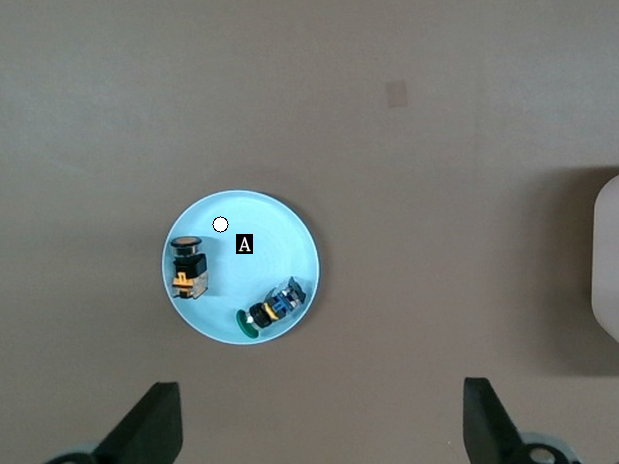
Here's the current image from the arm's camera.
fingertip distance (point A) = 436 mm
